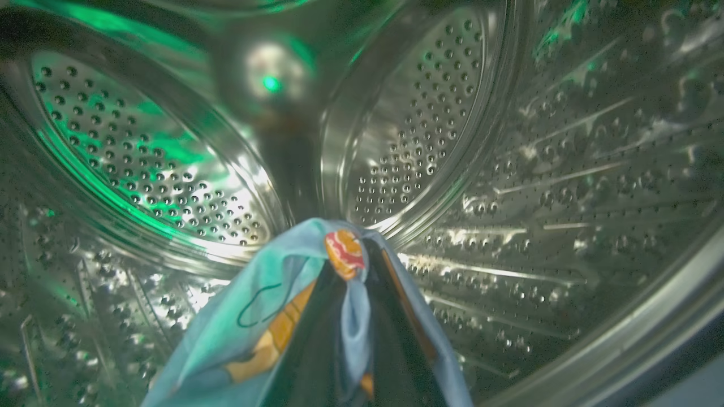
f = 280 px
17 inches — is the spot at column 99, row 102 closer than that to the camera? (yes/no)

yes

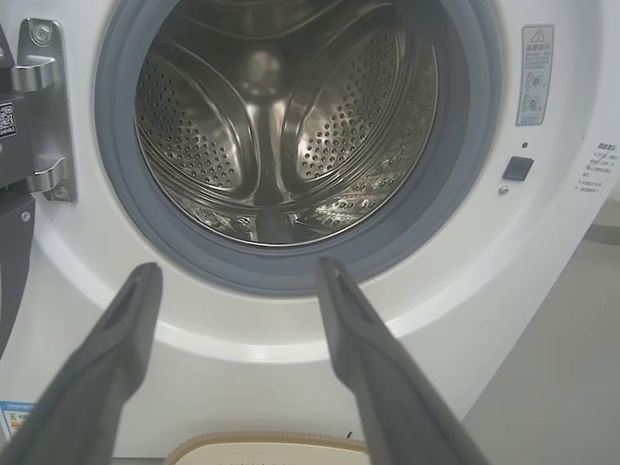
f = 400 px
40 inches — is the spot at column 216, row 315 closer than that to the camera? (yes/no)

yes

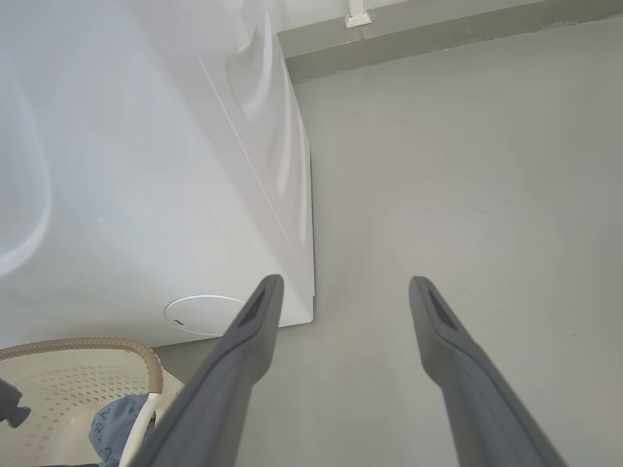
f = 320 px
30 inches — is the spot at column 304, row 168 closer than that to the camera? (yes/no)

yes

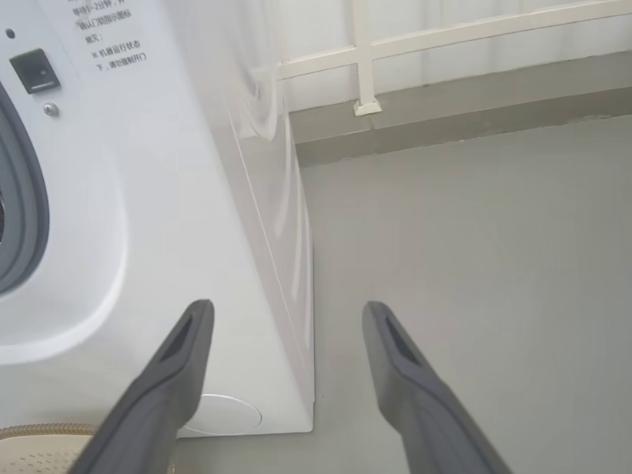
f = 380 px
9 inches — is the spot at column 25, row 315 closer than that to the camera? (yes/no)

no

